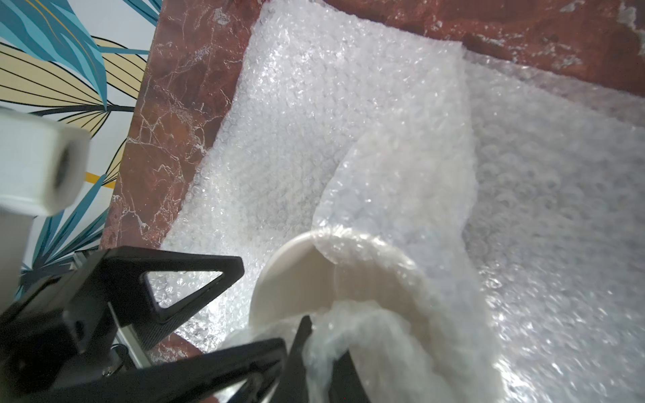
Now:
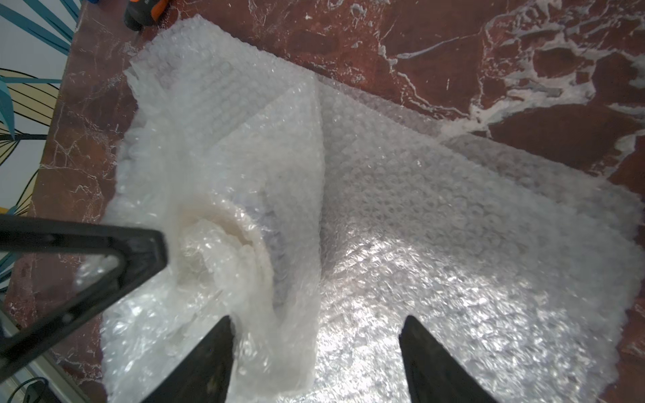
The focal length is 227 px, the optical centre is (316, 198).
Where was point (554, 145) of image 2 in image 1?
out of view
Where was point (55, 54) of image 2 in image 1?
[143, 23]
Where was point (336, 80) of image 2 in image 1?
[524, 64]
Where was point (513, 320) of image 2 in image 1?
out of view
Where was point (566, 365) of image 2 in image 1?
out of view
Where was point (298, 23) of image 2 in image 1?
out of view
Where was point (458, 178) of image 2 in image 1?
out of view
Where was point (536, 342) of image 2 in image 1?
out of view
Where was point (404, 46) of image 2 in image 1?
out of view
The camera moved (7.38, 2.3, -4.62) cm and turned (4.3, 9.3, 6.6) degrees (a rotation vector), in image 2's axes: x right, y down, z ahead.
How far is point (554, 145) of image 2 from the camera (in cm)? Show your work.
Match in image 1: out of view, so can't triangulate
Depth by eye: about 15.4 cm
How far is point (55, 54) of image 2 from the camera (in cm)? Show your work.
Match in image 1: (143, 23)
Lens distortion: small, but non-square pixels can throw off triangulation
Depth by eye: about 38.6 cm
